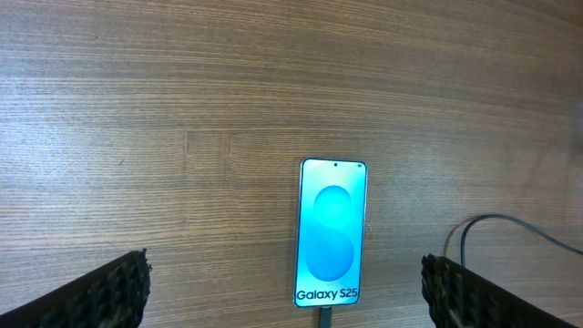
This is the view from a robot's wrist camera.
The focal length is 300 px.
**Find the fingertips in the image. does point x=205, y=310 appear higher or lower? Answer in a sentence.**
In the image, point x=205, y=310 appears lower than the fingertips.

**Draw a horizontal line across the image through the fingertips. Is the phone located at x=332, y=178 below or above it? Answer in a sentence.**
The phone located at x=332, y=178 appears above the fingertips in the image.

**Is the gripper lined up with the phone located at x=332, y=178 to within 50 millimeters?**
No

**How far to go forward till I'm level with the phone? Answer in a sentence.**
Moving straight along its axis, the tool tip reaches the level of the phone after 187 millimeters.

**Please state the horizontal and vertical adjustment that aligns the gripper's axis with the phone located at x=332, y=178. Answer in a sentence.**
To center the phone located at x=332, y=178 on the tool axis, the gripper moves 41 millimeters right and 68 millimeters down.

